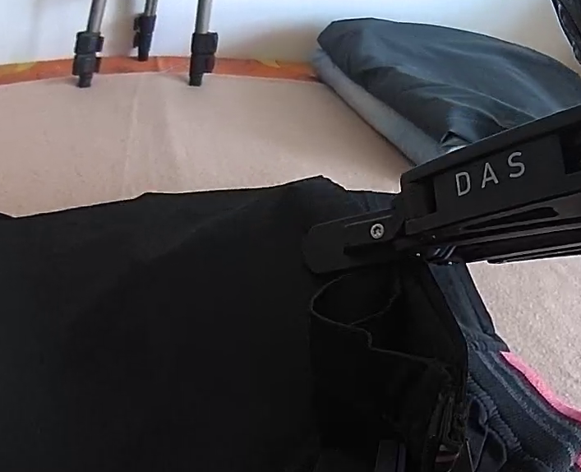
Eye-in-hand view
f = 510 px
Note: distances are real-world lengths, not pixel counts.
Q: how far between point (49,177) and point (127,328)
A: 16.3 cm.
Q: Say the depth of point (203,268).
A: 21.3 cm.
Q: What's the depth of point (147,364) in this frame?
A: 18.2 cm.
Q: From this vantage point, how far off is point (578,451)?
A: 14.8 cm.
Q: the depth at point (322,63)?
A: 53.1 cm.
